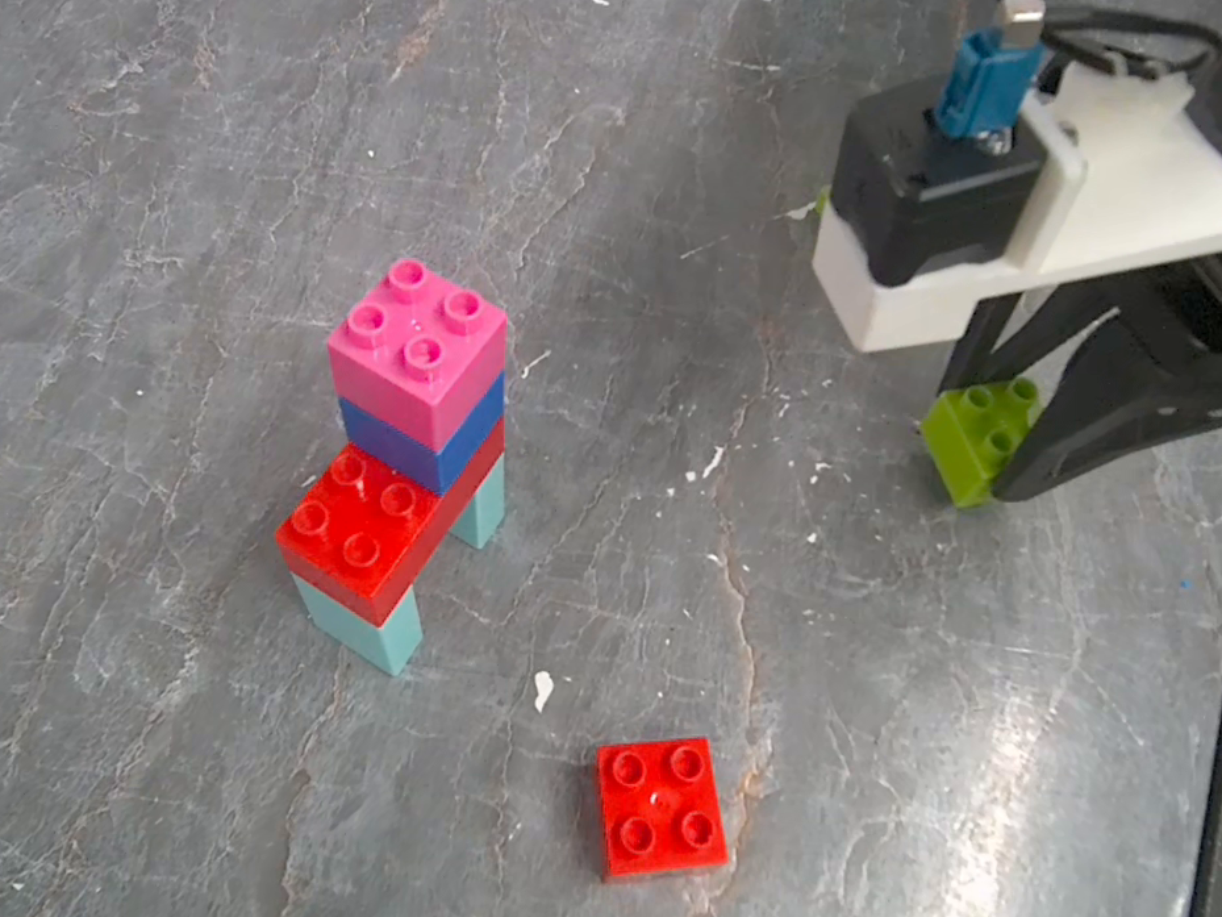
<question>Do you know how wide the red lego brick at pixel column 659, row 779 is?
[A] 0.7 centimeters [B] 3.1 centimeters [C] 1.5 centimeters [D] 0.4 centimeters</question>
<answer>B</answer>
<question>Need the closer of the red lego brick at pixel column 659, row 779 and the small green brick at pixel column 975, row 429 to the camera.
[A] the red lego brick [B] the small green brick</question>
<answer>A</answer>
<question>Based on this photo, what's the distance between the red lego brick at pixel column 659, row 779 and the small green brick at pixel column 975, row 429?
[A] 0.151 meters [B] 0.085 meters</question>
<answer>A</answer>
